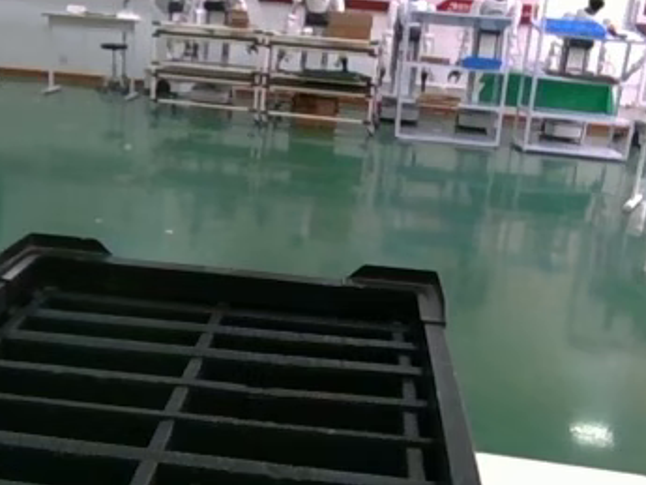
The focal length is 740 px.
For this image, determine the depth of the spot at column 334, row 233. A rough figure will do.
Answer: 367 cm
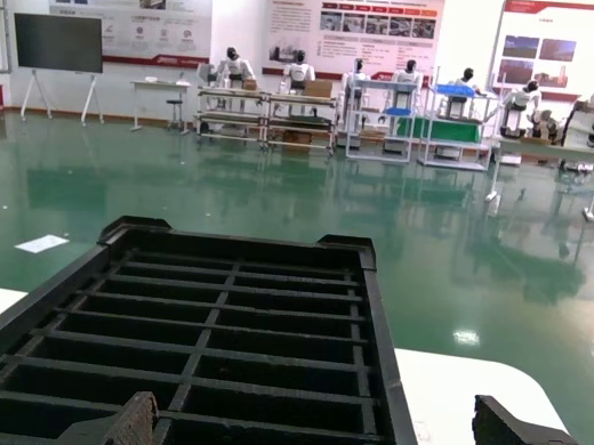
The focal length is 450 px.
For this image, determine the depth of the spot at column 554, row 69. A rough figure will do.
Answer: 643 cm
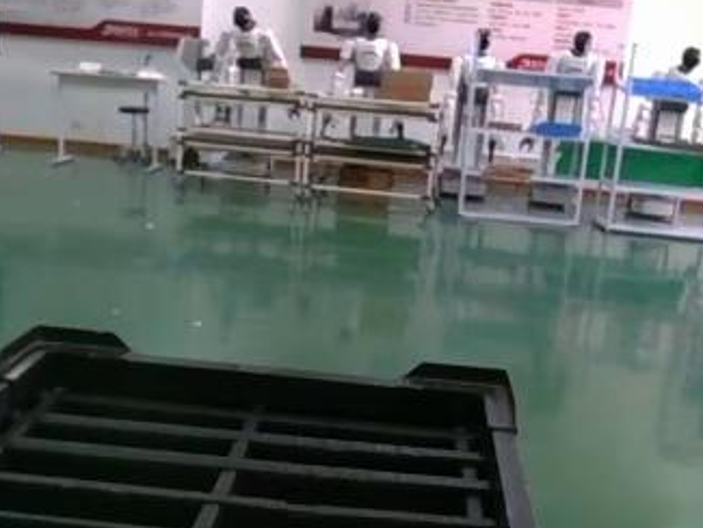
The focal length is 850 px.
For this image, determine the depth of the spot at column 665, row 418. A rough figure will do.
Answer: 297 cm
